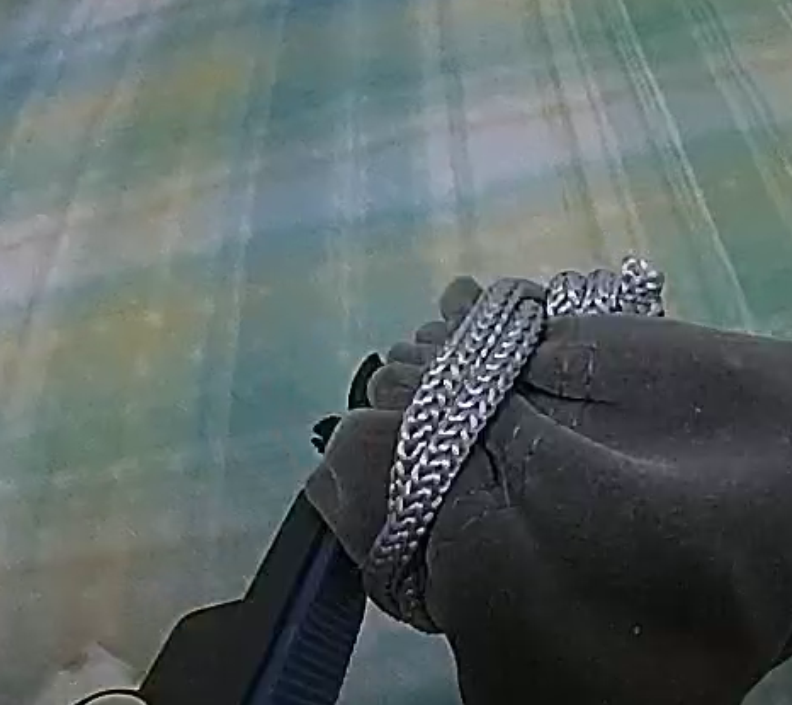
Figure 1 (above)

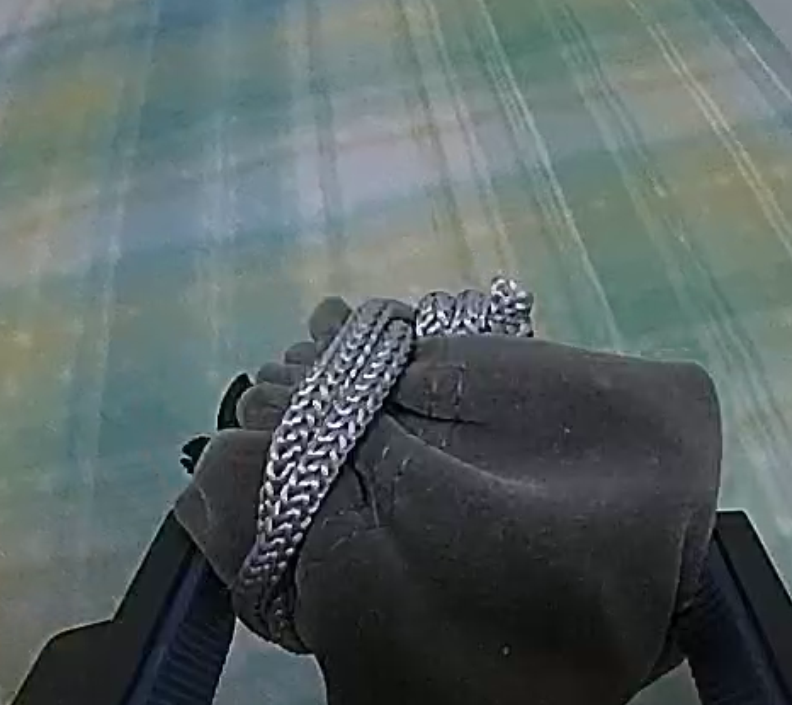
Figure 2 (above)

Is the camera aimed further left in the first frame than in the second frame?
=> yes
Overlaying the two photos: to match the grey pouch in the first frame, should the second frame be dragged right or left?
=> right
